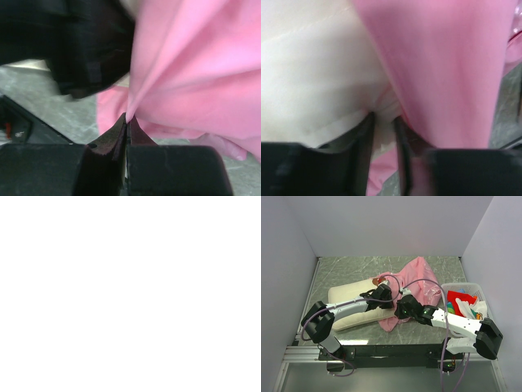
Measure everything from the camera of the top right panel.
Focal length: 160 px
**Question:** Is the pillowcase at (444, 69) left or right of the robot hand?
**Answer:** right

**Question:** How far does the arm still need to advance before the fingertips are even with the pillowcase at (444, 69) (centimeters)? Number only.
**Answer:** 4.1

